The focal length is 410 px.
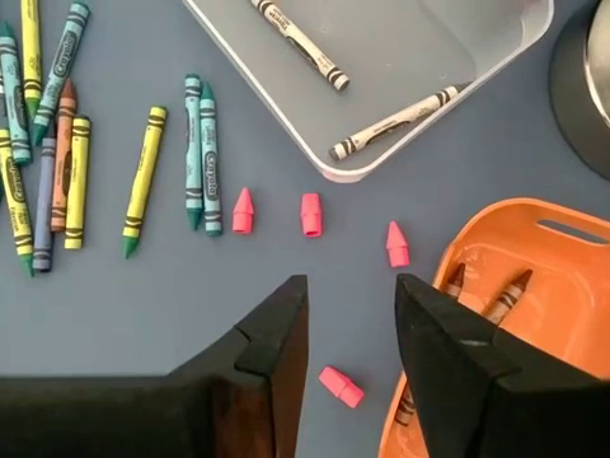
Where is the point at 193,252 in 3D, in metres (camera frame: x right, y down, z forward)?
(-0.064, 0.014, 0.242)

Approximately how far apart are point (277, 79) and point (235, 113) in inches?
1.26

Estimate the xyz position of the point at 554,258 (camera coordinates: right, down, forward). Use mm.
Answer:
(133, 16, 217)

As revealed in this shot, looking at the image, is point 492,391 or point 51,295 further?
point 51,295

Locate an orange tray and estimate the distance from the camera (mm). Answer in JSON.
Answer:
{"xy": [544, 317], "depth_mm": 221}

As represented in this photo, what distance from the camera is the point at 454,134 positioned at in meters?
0.237

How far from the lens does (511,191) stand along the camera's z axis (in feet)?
0.760

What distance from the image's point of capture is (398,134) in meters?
0.237

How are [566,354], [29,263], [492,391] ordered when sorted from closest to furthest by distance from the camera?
[492,391] → [566,354] → [29,263]

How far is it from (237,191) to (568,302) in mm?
194

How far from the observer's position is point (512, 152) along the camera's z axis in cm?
23.3

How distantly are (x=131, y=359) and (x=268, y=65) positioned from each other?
188 millimetres

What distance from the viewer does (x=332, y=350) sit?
0.759 feet

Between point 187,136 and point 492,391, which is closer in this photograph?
point 492,391

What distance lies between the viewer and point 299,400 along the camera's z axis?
3.56 inches

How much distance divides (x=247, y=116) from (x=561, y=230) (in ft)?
0.583

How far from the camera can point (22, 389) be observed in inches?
1.44

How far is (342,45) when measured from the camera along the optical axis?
24.5cm
